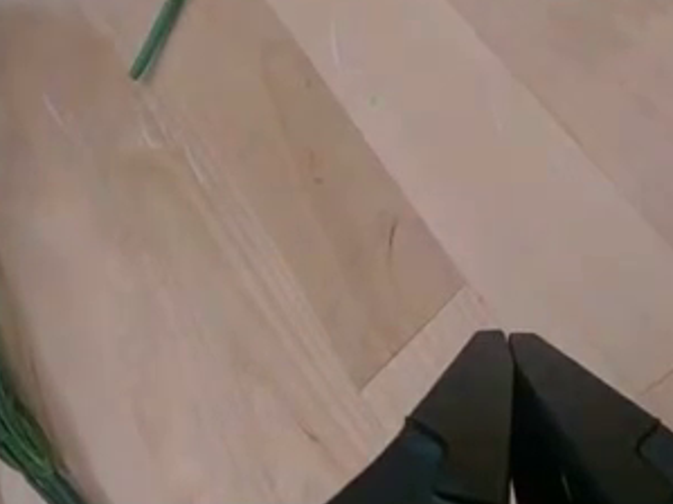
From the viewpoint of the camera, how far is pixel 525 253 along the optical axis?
18.6 cm

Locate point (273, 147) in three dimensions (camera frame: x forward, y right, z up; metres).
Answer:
(0.254, -0.021, 0.036)

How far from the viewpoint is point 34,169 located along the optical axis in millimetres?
359

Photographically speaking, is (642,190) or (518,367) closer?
(518,367)

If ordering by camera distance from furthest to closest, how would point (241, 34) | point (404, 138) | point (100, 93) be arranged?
1. point (100, 93)
2. point (241, 34)
3. point (404, 138)

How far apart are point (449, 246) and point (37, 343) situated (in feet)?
0.700

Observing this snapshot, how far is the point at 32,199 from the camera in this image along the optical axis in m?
0.356

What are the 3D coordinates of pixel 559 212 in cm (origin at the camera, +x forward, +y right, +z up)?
(18.1, 5.7, 1.0)

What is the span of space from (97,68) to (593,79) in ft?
0.763

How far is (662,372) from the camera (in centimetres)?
15.9

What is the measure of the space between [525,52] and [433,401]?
0.460ft

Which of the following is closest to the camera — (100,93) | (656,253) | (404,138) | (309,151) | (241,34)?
(656,253)

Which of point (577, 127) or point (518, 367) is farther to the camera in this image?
point (577, 127)

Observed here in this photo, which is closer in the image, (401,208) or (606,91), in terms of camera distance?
(606,91)

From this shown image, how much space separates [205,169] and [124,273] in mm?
57

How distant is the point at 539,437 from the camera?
0.080 m

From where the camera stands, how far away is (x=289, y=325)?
0.239 metres

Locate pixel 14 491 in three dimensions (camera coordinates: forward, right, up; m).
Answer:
(0.334, -0.135, -0.102)

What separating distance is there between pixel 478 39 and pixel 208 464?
16.5 cm

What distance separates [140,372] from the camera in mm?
286

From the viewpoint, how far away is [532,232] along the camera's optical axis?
18.6cm

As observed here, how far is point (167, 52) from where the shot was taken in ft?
0.991

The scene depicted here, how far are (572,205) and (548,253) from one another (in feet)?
0.045
